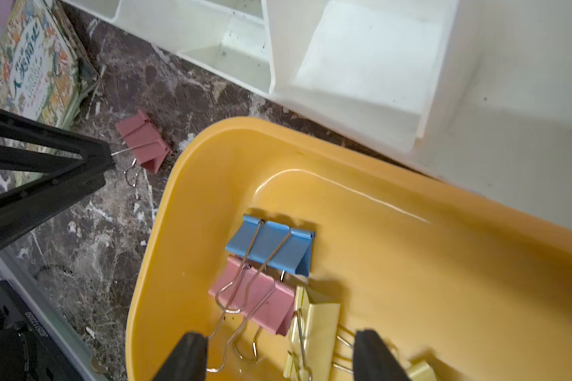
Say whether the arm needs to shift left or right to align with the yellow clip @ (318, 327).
Right
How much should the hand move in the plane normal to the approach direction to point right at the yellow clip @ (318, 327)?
Right by 0.022 m / down by 0.065 m
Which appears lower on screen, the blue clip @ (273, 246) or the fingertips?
The fingertips
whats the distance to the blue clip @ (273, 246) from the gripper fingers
~0.104 m
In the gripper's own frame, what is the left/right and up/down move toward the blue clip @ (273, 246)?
Left by 0.002 m / down by 0.043 m
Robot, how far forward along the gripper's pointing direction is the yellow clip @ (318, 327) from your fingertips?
~0.060 m
